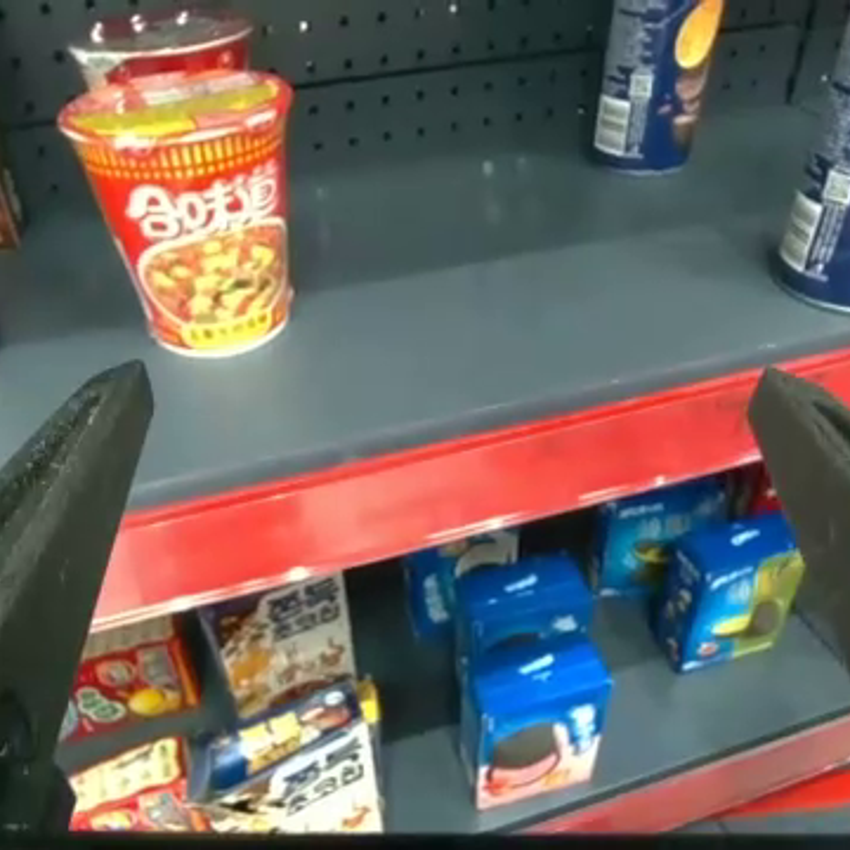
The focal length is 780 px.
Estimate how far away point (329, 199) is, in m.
0.494
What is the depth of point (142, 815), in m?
0.532
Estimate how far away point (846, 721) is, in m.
0.641
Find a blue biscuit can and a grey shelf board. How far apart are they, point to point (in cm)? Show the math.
Blue biscuit can: at (643, 152), depth ≈ 49.6 cm
Grey shelf board: at (534, 286), depth ≈ 40.1 cm
Difference across the image ≈ 13.7 cm
Depth difference = 49.6 - 40.1 = 9.5 cm
Total distance = √(difference across the image² + depth difference²) = √(13.7² + 9.5²) = 16.7 cm
